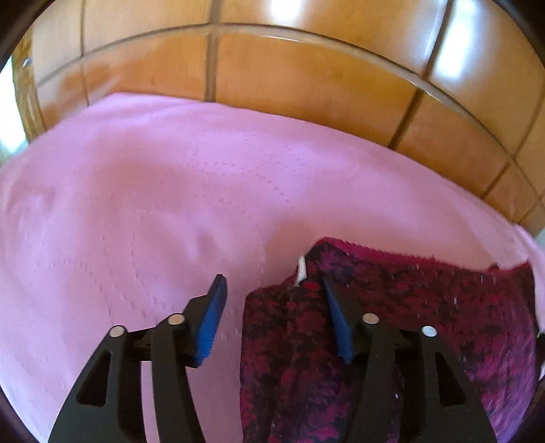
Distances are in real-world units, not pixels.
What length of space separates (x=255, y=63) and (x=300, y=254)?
12.65 inches

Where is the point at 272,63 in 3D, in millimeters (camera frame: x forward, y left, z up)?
(270, 1, 272)

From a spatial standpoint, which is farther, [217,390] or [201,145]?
[201,145]

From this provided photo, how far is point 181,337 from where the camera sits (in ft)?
0.227

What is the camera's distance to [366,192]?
228mm

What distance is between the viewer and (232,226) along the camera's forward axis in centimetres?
16.7

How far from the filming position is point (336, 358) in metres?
0.081

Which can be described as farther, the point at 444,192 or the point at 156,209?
the point at 444,192

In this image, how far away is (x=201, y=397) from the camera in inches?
3.52

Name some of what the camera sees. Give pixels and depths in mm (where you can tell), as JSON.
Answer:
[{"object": "small red-and-black floral garment", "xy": [393, 321]}, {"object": "white label", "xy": [300, 270]}, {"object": "orange tiled floor", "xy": [290, 68], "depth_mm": 274}, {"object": "pink cloth", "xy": [153, 204], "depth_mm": 166}]

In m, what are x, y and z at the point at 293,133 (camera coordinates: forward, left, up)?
(0.281, -0.028, 0.135)

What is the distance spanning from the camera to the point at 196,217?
16.6 centimetres

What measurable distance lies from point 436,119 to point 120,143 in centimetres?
52.5

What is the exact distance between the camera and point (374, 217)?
204mm

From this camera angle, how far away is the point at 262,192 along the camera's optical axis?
19.8 centimetres

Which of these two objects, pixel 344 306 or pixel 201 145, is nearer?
pixel 344 306

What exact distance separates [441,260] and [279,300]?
7.99 inches

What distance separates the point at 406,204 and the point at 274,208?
17.9cm
